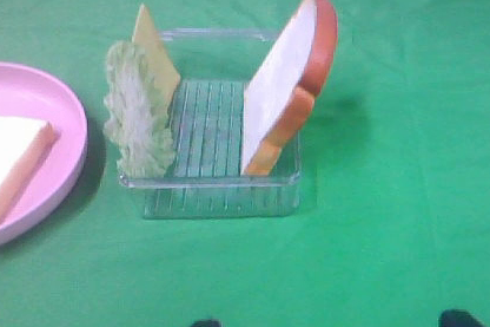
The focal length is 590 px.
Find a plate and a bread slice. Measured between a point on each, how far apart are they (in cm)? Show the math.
Plate: pixel (11, 89), depth ≈ 52.9 cm
Bread slice: pixel (285, 85), depth ≈ 44.4 cm
Gap in the image plane ≈ 25.0 cm
Depth gap = 52.9 - 44.4 = 8.5 cm
Straight-line distance = √(gap in the image plane² + depth gap²) = √(25.0² + 8.5²) = 26.4 cm
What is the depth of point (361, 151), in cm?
52.1
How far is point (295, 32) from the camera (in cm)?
46.6
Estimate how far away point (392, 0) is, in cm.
69.6
